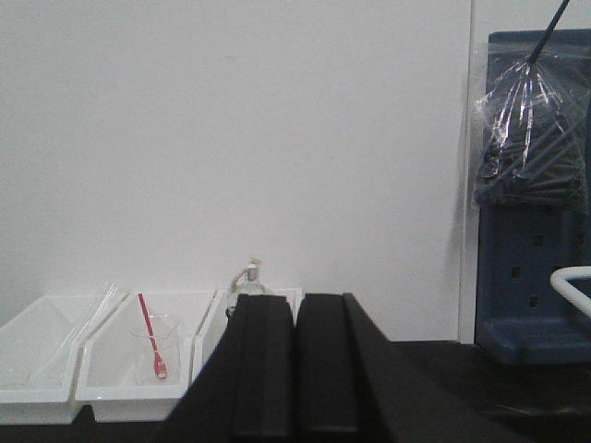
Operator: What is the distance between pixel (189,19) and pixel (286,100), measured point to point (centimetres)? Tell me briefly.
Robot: A straight line from pixel (189,19) to pixel (286,100) would be 19.9 centimetres long.
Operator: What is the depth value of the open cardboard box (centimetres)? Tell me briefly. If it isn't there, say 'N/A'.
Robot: N/A
